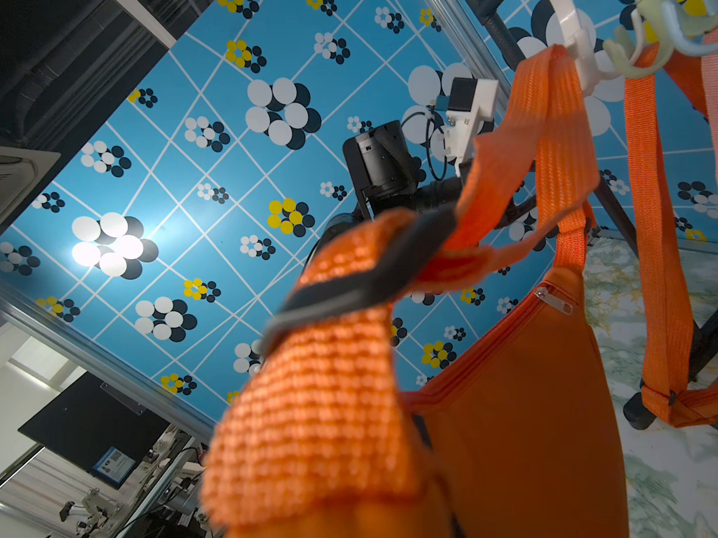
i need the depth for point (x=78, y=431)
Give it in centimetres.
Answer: 77.6 centimetres
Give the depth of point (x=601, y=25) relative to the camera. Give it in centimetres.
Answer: 41.6 centimetres
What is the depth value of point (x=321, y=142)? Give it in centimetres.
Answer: 67.1 centimetres
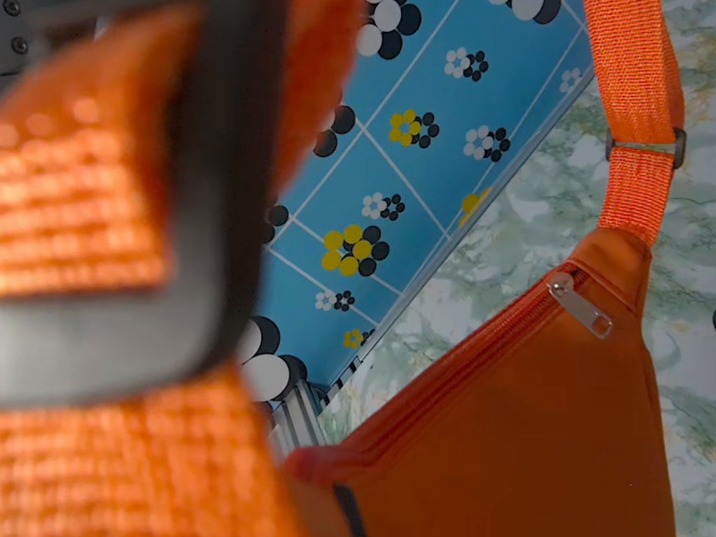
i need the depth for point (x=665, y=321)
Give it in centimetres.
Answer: 49.6 centimetres
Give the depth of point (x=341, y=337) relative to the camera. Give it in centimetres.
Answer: 81.7 centimetres
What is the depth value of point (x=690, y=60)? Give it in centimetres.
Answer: 59.9 centimetres
